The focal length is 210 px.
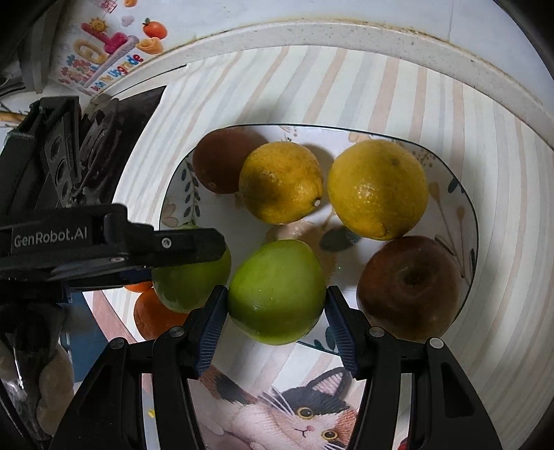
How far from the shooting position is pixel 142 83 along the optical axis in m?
0.372

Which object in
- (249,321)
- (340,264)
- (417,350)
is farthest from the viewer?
(340,264)

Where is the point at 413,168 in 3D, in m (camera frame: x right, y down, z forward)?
(0.072, -0.035, 0.091)

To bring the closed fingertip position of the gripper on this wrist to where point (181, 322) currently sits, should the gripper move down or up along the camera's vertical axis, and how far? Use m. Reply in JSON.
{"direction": "down", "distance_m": 0.046}

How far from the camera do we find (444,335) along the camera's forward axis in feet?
0.386

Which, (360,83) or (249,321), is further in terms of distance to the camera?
(360,83)

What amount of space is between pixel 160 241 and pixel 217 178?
75 mm

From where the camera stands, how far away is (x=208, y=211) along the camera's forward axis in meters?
0.202

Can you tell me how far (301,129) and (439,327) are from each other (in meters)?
0.167

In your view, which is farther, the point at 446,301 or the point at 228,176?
the point at 228,176

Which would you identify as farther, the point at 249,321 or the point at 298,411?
the point at 298,411

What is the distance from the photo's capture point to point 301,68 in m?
0.197

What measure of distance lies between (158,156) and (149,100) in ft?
0.612

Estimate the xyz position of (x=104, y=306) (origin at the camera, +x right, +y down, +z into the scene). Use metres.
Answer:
(-0.319, 0.133, 0.287)

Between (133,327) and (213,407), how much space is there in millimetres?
165

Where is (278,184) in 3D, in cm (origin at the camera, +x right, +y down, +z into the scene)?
(0.2, -3.0, 12.4)

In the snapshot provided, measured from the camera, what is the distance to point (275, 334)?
99 millimetres

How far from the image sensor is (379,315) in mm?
91

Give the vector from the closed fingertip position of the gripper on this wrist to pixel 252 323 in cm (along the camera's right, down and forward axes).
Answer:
(-1.2, 0.7, -3.0)

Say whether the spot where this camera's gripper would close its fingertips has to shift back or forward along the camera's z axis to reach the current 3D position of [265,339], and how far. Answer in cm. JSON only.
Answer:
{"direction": "back", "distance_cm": 2.7}

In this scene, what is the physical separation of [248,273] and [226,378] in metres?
0.153

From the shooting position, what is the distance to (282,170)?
12.2cm

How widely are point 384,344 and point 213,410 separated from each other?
230mm

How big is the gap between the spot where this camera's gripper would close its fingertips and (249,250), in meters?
0.061

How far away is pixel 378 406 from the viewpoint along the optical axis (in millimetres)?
40

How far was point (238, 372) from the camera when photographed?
0.177m

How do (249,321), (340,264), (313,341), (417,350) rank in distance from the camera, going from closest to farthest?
(417,350) < (249,321) < (313,341) < (340,264)
